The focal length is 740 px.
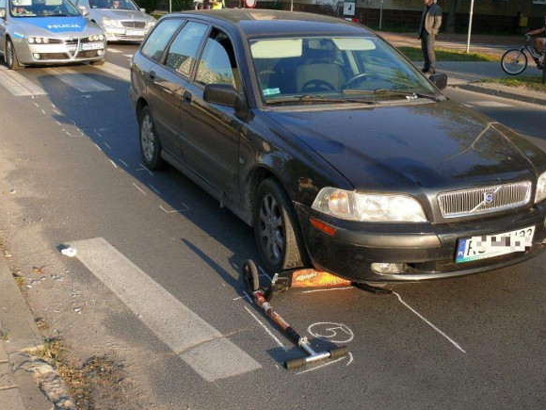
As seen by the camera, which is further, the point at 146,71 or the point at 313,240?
the point at 146,71

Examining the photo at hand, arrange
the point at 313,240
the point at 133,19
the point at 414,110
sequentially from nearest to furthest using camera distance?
the point at 313,240 → the point at 414,110 → the point at 133,19

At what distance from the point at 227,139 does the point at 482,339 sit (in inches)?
94.7

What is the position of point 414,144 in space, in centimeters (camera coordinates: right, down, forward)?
(91, -39, 476)

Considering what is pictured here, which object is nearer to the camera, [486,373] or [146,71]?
[486,373]

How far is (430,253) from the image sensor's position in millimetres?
4264

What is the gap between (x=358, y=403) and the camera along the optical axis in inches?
145

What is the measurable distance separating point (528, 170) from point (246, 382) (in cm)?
223

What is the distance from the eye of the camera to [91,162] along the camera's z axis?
8494mm

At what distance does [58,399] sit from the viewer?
3680 mm

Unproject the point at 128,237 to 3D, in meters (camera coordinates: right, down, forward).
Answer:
(-1.18, 0.27, 6.04)

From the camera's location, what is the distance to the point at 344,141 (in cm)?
476

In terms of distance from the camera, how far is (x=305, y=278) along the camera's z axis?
15.9 ft

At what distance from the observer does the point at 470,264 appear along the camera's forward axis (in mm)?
4421

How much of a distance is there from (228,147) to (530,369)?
2714 mm

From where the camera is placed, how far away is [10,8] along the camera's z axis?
16898 mm

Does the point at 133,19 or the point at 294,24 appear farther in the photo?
the point at 133,19

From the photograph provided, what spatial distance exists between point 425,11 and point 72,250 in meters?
14.1

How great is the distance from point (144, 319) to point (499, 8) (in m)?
40.0

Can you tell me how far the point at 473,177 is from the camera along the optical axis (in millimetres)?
4419

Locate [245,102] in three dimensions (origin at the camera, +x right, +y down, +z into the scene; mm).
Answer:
(-204, -754, 5455)

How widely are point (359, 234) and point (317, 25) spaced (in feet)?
8.34

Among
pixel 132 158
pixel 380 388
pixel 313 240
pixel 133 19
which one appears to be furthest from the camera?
pixel 133 19
